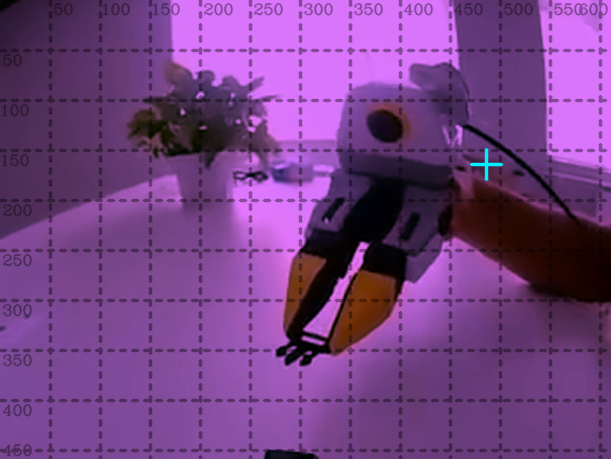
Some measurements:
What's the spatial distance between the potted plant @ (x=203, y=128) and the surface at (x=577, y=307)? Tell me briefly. Around 76.7 cm, point to point.
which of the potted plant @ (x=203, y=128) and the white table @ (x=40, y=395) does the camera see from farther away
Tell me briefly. The potted plant is more distant.
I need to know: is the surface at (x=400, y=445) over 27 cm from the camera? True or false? False.
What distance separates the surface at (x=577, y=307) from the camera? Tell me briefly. 33.2 cm from the camera.
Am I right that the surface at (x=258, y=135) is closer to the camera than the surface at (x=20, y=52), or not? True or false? True.
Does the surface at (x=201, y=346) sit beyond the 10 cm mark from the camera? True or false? True.
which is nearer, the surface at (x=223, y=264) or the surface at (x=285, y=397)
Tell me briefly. The nearer one is the surface at (x=285, y=397).
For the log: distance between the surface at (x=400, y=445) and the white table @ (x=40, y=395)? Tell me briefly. The distance is about 25.1 cm.
